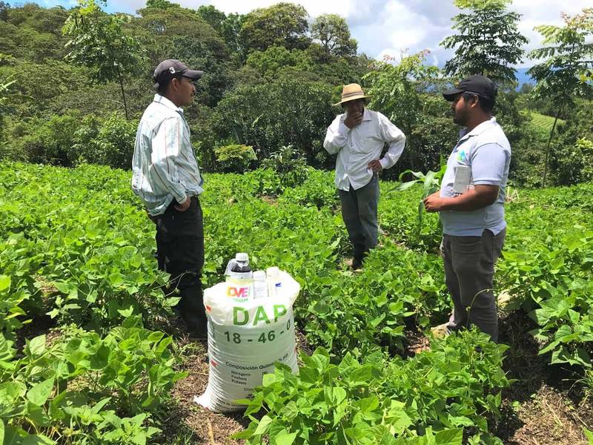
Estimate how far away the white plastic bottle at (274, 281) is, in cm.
254.7
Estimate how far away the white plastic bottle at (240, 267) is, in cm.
255.7
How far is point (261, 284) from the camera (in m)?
2.44
